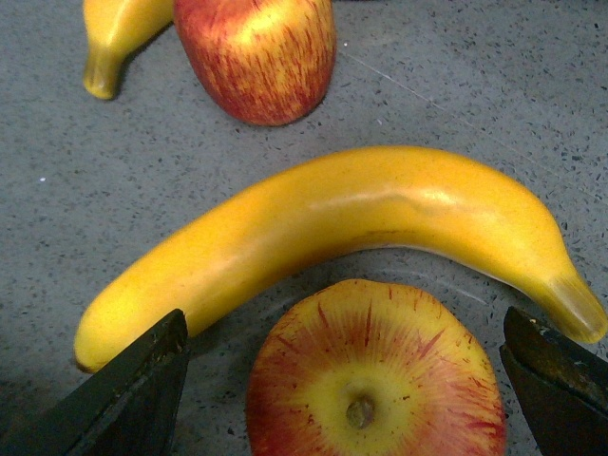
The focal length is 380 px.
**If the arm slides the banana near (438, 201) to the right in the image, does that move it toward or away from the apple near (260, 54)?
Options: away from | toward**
away from

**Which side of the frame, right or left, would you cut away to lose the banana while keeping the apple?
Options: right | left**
right

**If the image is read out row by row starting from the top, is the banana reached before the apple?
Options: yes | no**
no

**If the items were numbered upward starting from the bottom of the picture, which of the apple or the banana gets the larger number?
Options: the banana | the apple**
the apple

